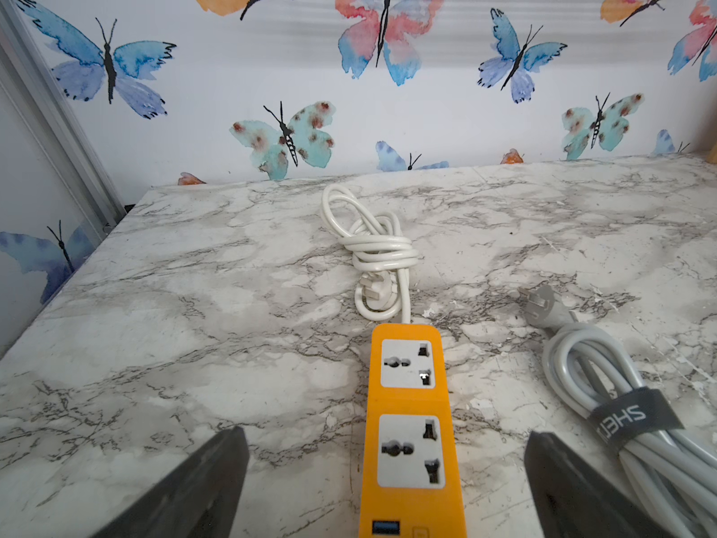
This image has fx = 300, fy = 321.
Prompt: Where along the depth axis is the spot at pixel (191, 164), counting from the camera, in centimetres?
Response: Looks like 47.5 centimetres.

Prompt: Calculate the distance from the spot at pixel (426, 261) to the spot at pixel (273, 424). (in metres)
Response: Around 0.206 metres.

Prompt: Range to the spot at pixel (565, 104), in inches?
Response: About 19.0 inches.

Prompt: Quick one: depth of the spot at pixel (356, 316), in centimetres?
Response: About 27.0 centimetres from the camera.

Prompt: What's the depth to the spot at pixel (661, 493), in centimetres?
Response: It's roughly 13.9 centimetres from the lens.

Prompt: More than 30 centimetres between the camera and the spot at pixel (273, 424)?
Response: nope

